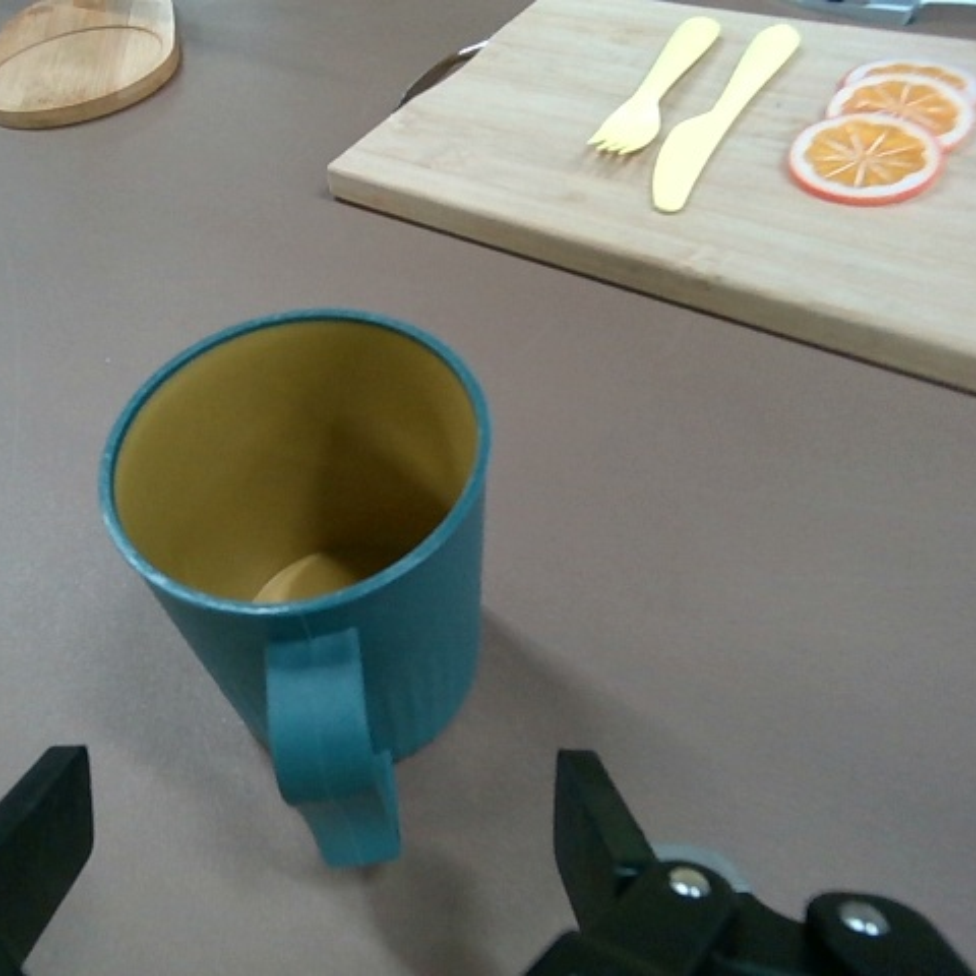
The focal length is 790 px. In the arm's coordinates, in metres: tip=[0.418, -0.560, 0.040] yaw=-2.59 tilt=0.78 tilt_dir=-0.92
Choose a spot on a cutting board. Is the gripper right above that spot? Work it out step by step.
Cutting board: pixel (692, 224)
Going straight down, the gripper lands at: (323, 794)
Gap right in the picture ≈ 0.144 m
Gap up in the picture ≈ 0.236 m
Picture right, in the arm's axes = (cos(yaw), sin(yaw)) = (cos(-2.59), sin(-2.59)) = (-0.852, -0.524)
Picture up, in the arm's axes = (-sin(yaw), cos(yaw)) = (0.524, -0.852)
Move = gap right × picture right + gap up × picture up = 0.144 × (-0.852, -0.524) + 0.236 × (0.524, -0.852) = (0.001, -0.277) m
Target = tip + move = (0.418, -0.560) + (0.001, -0.277) = (0.419, -0.837) m
Distance to move = √(0.001² + (-0.277)²) = 0.277 m
Lined up (within 0.02 m)? 0.277 ≥ 0.02, so no
